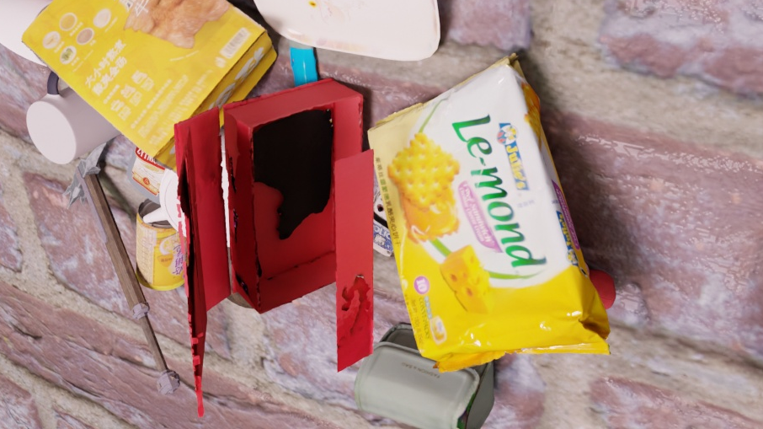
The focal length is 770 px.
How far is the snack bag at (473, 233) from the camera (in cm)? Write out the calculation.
Endpoints: (503, 57), (600, 354)
Actual size ≈ 26.4 cm
Size in the image = sqrt((600 - 503)^2 + (354 - 57)^2) = 312 px
Depth = focal length * actual size / size in the image = 770 * 26.4 / 312 = 65.2 cm
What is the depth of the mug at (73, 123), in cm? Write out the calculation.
Endpoints: (51, 72), (119, 134)
Actual size ≈ 10.9 cm
Size in the image = sqrt((119 - 51)^2 + (134 - 72)^2) = 92 px
Depth = focal length * actual size / size in the image = 770 * 10.9 / 92 = 91.2 cm
